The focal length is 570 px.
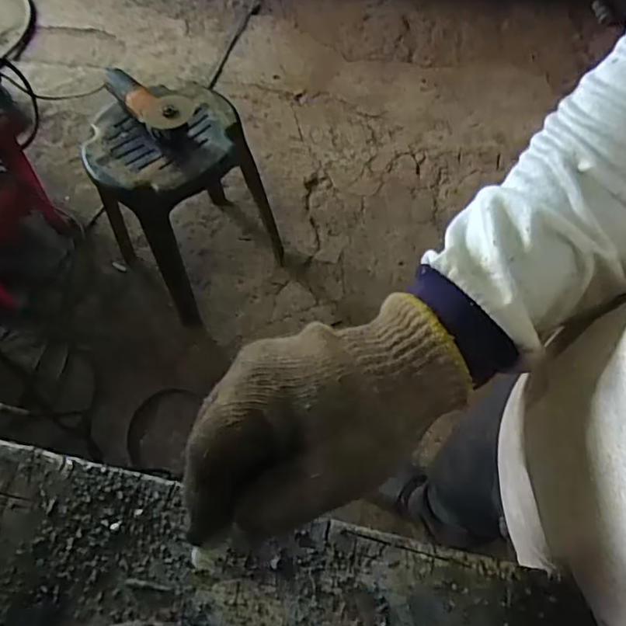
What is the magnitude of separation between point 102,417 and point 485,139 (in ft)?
4.240

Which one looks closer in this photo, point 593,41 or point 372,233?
point 372,233

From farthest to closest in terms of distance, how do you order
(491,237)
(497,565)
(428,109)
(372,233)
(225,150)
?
(428,109) → (372,233) → (225,150) → (497,565) → (491,237)

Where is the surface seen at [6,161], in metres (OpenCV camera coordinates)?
(-0.750, -0.372, 1.403)

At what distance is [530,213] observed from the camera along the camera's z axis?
27.7cm

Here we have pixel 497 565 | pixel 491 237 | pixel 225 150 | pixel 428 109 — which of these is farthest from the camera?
pixel 428 109

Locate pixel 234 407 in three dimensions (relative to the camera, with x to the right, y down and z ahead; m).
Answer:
(-0.035, 0.041, 0.251)

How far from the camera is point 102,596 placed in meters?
0.324

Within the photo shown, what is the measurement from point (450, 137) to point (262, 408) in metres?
1.604

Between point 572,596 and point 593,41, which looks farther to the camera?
point 593,41

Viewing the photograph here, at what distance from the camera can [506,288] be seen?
262mm

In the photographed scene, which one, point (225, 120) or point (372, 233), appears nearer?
point (225, 120)

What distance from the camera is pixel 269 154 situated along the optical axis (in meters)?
1.660

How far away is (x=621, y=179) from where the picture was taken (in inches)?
10.79

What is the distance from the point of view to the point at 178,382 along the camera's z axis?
1347 millimetres

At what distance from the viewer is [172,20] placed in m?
1.990

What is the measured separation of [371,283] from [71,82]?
4.036 feet

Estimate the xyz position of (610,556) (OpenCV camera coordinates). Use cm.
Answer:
(12.8, 10.4, 24.6)

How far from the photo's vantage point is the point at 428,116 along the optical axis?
5.681 ft

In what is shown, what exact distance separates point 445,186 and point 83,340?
1037 mm

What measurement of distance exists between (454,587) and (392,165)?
1.467 meters

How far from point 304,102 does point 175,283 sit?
33.12 inches

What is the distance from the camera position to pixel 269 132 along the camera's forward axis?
5.603ft
